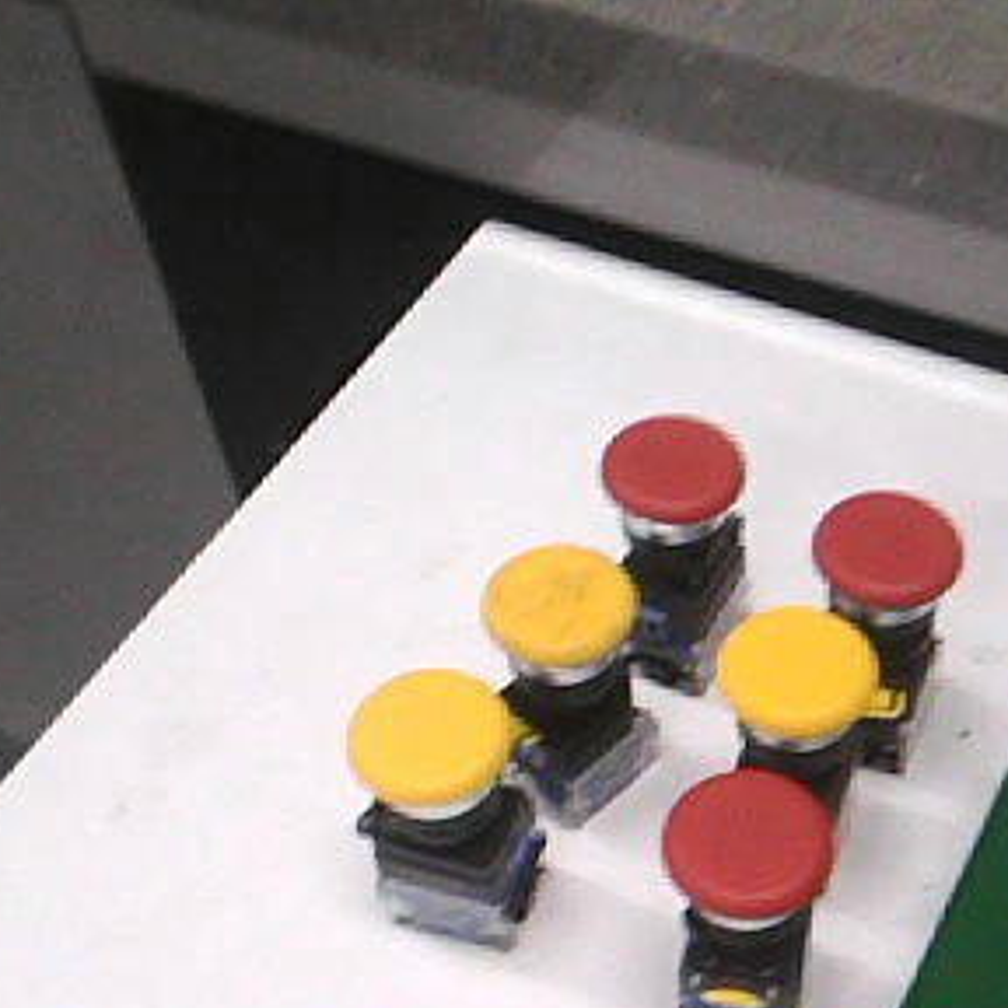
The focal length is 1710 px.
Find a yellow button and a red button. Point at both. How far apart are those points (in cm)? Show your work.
Yellow button: at (803, 670), depth ≈ 40.0 cm
Red button: at (747, 834), depth ≈ 37.3 cm
Difference across the image ≈ 4.0 cm
Depth difference = 40.0 - 37.3 = 2.7 cm
Straight-line distance = √(difference across the image² + depth difference²) = √(4.0² + 2.7²) = 4.8 cm
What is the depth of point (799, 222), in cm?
56.3
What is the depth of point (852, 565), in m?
0.419
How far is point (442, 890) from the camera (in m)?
0.422
